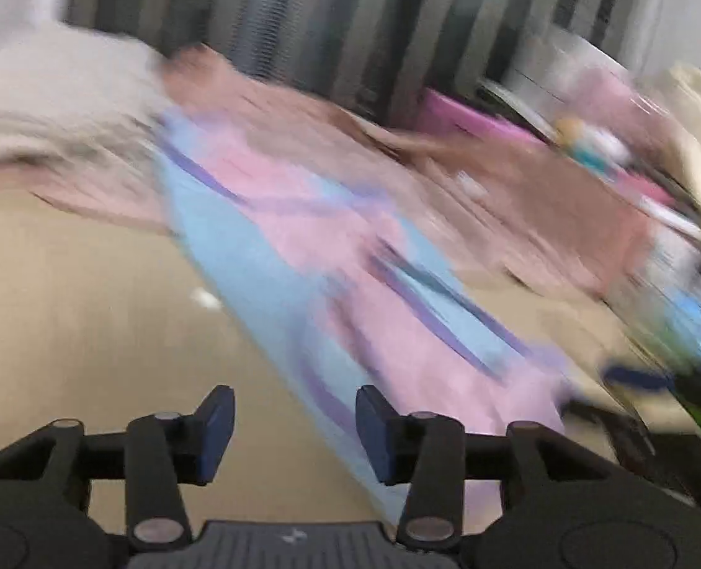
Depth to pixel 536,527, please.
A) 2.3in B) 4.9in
A
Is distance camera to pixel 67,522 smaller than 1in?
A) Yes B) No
B
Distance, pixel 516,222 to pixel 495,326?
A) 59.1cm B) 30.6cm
B
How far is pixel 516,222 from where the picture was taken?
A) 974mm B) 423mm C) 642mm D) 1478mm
C
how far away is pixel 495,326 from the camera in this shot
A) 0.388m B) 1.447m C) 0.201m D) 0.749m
A
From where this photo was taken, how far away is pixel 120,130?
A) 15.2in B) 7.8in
A
